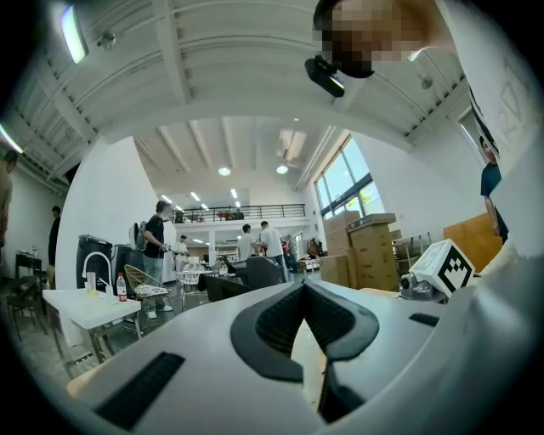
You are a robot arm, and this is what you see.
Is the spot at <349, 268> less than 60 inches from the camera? no
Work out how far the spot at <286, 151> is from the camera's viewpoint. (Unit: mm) 4638 millimetres
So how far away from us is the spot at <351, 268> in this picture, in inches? 80.1 inches
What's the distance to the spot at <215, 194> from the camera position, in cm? 578.4 centimetres
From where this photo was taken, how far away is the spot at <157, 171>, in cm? 496.1 centimetres
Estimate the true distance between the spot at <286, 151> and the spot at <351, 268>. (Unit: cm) 444.9 centimetres
